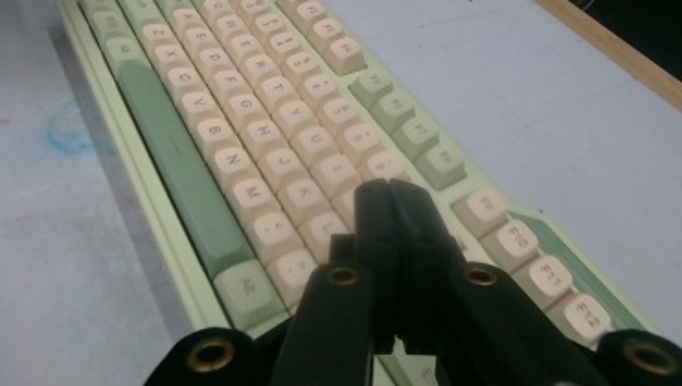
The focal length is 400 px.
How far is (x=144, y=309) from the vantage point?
6.19 inches

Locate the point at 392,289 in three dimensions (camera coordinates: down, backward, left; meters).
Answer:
(0.019, -0.080, -0.010)

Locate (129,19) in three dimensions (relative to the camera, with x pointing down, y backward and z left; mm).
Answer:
(-94, -221, 114)

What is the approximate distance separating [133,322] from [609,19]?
198.7 centimetres

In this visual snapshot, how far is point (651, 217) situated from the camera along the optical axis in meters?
0.237

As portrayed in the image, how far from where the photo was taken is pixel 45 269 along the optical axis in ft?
0.526

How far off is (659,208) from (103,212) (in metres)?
0.312

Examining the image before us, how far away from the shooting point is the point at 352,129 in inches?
7.36

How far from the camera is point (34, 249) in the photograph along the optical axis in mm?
164

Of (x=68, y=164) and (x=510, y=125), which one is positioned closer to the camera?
(x=68, y=164)

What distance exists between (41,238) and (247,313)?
0.100m

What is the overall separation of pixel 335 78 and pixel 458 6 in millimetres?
202

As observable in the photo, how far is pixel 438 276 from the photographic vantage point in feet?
0.253

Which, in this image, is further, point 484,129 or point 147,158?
point 484,129

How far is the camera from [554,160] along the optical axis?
0.253 meters

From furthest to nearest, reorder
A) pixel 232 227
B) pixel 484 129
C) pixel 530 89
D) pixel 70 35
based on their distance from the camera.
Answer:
pixel 530 89 → pixel 484 129 → pixel 70 35 → pixel 232 227

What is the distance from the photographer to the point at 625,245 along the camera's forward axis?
22.0 cm

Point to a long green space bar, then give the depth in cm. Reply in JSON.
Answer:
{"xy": [173, 155], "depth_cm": 16.9}
